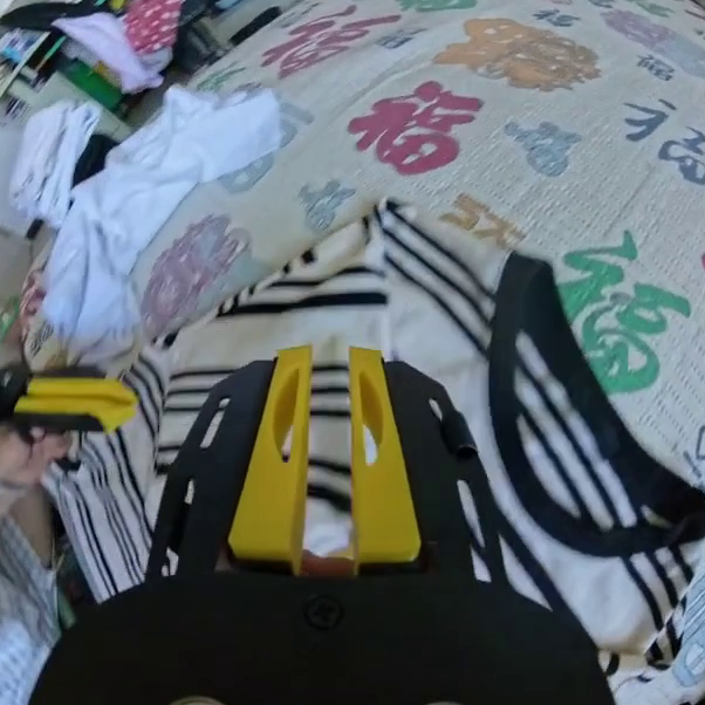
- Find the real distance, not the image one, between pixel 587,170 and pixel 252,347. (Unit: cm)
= 30.9
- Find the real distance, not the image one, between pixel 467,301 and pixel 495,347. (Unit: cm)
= 3.6
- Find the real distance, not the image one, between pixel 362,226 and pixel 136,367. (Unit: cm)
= 27.4
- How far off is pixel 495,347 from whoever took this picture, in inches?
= 7.7
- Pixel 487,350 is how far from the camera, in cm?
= 19.9
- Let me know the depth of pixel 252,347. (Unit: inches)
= 10.3
